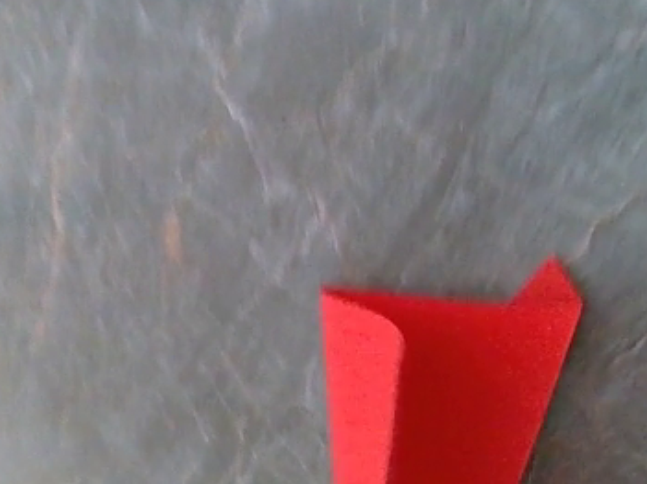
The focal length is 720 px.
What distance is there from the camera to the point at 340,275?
0.19m

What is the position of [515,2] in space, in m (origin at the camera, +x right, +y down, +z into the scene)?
(0.038, -0.048, 0.145)

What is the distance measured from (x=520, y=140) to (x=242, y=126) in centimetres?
9.8

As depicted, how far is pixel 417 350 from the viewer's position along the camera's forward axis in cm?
15.6

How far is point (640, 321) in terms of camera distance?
0.435ft

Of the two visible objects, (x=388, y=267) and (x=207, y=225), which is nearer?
(x=388, y=267)

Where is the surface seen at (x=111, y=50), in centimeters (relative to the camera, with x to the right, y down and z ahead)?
(-8.3, -7.5, 28.1)

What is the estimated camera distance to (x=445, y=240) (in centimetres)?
16.5

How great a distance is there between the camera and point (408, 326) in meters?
0.16

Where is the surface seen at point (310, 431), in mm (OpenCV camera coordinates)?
(-4, 56, 212)

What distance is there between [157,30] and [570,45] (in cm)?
16.0

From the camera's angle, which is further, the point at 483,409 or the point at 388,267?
the point at 388,267

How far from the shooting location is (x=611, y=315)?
0.448 ft

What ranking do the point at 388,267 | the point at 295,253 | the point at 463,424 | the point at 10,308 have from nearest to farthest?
the point at 463,424
the point at 388,267
the point at 295,253
the point at 10,308

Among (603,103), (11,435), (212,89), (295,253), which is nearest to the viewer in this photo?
(603,103)

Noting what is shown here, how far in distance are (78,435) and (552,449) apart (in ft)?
0.91

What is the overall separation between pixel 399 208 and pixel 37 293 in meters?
0.27

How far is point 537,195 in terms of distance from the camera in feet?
0.48

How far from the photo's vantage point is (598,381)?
0.14m

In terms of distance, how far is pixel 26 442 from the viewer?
0.43 metres

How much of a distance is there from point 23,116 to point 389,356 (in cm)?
27.8

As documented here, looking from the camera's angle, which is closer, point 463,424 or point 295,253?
point 463,424

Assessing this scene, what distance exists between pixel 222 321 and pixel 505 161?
124mm
